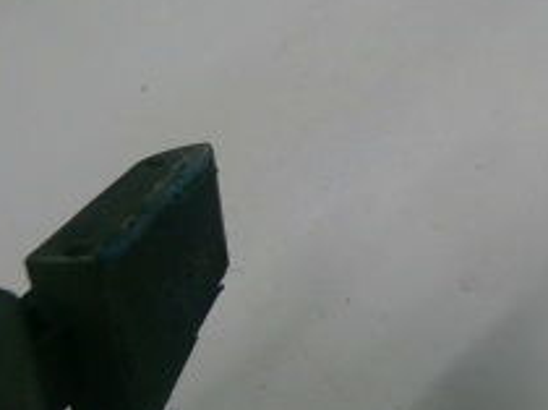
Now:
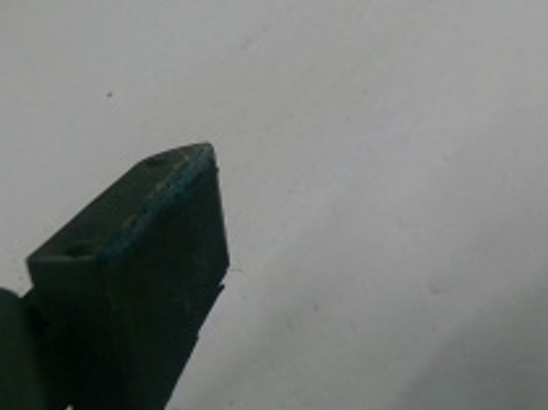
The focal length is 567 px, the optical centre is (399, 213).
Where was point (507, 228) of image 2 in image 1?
[535, 234]
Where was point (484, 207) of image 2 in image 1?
[513, 214]
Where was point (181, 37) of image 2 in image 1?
[217, 39]
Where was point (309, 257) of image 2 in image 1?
[342, 252]
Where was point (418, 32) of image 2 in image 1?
[451, 48]
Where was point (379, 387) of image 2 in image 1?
[410, 378]
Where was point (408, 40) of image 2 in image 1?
[441, 55]
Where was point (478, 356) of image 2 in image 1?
[507, 352]
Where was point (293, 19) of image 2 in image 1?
[329, 29]
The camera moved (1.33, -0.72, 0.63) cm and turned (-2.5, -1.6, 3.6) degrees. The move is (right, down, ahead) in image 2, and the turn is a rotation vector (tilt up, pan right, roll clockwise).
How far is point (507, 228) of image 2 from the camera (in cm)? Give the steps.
Match in image 1: (535, 234)
Lens distortion: small
Without the rotation = (535, 234) rotated by (2.5, 1.6, -3.6) degrees = (552, 200)
Disparity in x = 552 - 507 = 45 px
Pixels from centre = 552 - 399 = 153 px
Depth = (focal length · move right - pixels from centre · move ahead) / disparity = (567 · 1.33 - 153 · 0.63) / 45 = (754.11 - 96.39) / 45 = 657.72 / 45 = 14.6 cm
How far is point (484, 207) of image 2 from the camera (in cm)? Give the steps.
Match in image 1: (513, 214)
Lens distortion: small
Without the rotation = (513, 214) rotated by (2.5, 1.6, -3.6) degrees = (529, 181)
Disparity in x = 529 - 484 = 45 px
Pixels from centre = 529 - 399 = 130 px
Depth = (focal length · move right - pixels from centre · move ahead) / disparity = (567 · 1.33 - 130 · 0.63) / 45 = (754.11 - 81.9) / 45 = 672.21 / 45 = 14.9 cm
